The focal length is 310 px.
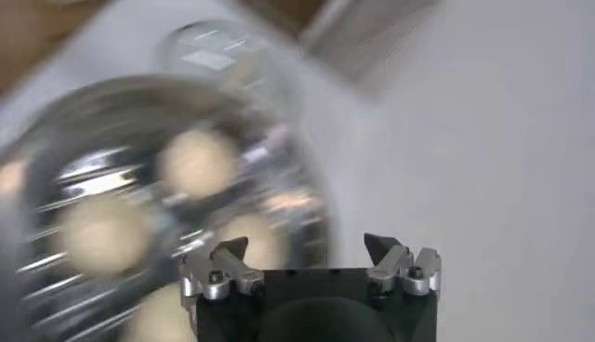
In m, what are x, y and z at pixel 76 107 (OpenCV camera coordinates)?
(-0.194, -0.060, 0.263)

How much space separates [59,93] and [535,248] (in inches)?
26.28

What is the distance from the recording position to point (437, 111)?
24.17 inches

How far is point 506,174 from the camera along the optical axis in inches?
16.53

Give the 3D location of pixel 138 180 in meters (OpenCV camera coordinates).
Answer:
(-0.168, 0.005, 0.319)

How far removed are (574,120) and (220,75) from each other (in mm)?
558

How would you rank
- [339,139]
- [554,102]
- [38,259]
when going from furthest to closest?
[339,139], [554,102], [38,259]

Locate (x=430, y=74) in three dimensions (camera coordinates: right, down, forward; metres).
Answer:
(0.298, -0.231, 0.693)

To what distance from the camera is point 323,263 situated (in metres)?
0.332

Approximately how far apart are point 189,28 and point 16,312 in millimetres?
537

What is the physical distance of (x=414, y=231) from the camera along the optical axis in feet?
1.687

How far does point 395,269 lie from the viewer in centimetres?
16.1

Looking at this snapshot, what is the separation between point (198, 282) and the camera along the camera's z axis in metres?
0.155

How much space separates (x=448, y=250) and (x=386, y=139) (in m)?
0.349

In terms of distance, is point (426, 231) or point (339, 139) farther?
point (339, 139)

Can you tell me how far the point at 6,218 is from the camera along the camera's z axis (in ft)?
0.788

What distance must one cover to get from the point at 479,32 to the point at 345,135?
33.8cm

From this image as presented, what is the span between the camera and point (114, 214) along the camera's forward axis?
0.253 m

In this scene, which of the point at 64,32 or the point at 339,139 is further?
the point at 64,32

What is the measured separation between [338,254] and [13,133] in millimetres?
536

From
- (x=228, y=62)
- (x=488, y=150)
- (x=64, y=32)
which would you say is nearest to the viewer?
(x=488, y=150)

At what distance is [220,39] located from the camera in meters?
0.629

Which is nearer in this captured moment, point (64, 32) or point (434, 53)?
point (434, 53)
